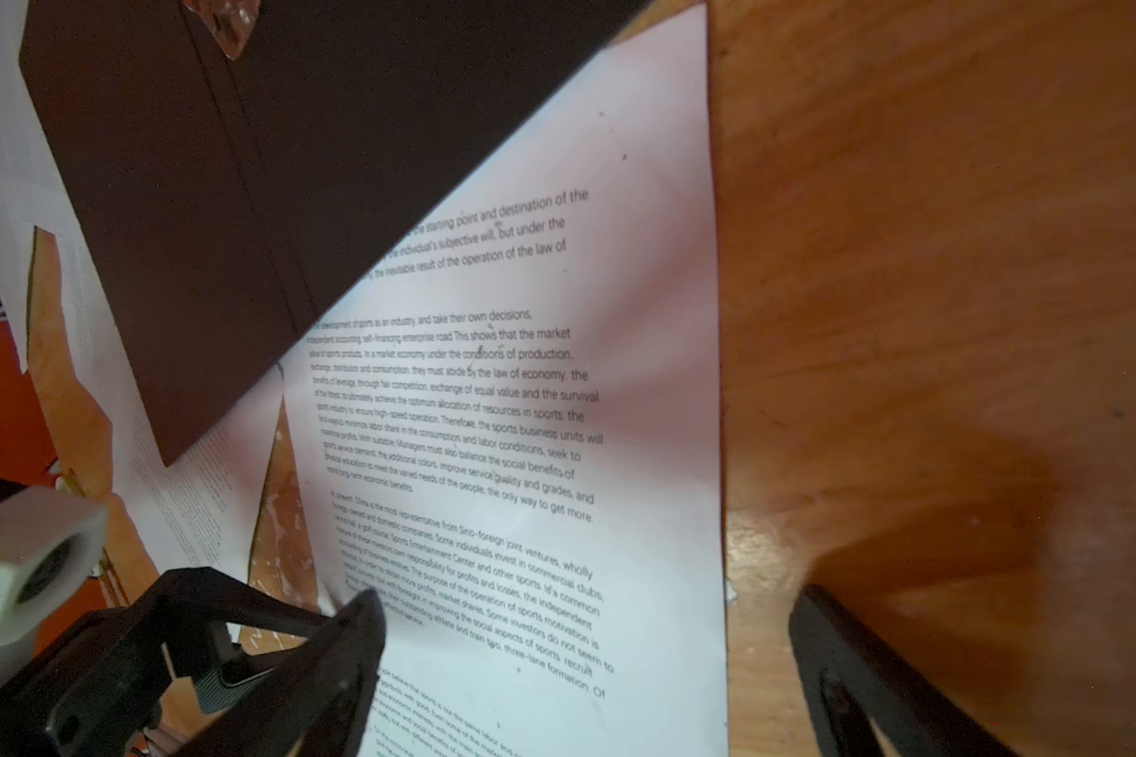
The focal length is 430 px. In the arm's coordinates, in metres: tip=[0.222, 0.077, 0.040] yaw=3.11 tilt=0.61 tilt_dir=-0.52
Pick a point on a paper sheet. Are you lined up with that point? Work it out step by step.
Paper sheet: pixel (502, 387)
Going straight down, the gripper lands at: (640, 541)
Offset right in the picture ≈ -0.048 m
Offset up in the picture ≈ 0.036 m
Picture right, in the arm's axes = (cos(yaw), sin(yaw)) = (cos(3.11), sin(3.11)) = (-1.000, 0.032)
Picture up, in the arm's axes = (-sin(yaw), cos(yaw)) = (-0.032, -1.000)
Move = offset right × picture right + offset up × picture up = -0.048 × (-1.000, 0.032) + 0.036 × (-0.032, -1.000) = (0.047, -0.038) m
Goal = tip + move = (0.222, 0.077) + (0.047, -0.038) = (0.269, 0.039) m
Distance to move = √(0.047² + (-0.038)²) = 0.060 m
Lined up (within 0.02 m)? 0.060 ≥ 0.02, so no
